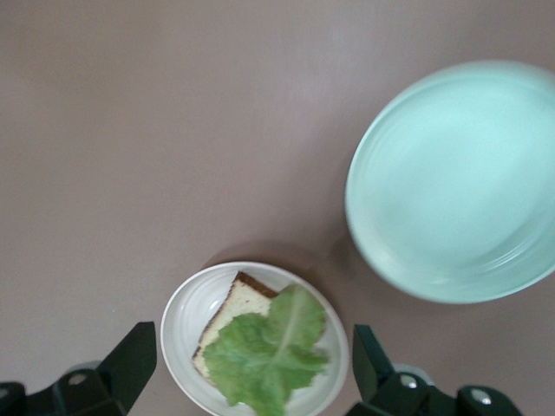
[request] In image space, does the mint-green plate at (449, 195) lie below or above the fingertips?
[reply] Above.
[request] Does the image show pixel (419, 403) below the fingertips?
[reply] Yes.
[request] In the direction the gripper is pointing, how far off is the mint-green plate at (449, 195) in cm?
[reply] 14 centimetres.
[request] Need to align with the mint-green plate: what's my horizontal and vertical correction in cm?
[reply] Right: 17 centimetres, up: 6 centimetres.
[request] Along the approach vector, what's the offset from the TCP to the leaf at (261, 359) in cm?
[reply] 17 centimetres.
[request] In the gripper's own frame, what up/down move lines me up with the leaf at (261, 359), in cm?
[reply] Down: 12 centimetres.
